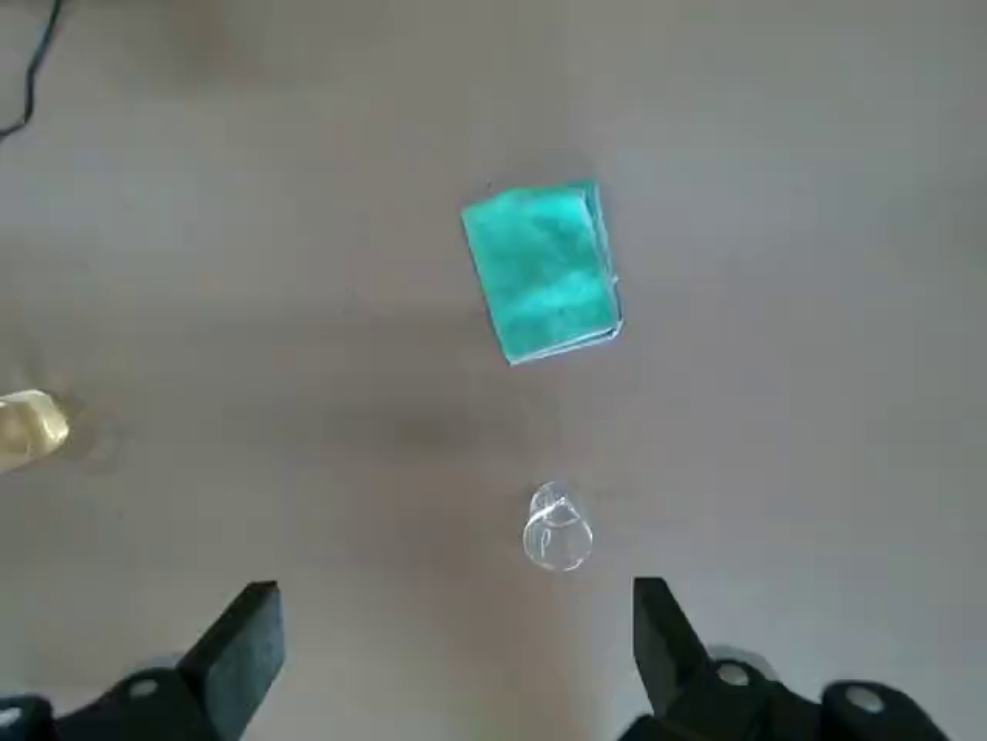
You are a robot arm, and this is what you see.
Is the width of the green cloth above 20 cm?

no

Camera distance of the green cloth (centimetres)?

51.8 cm

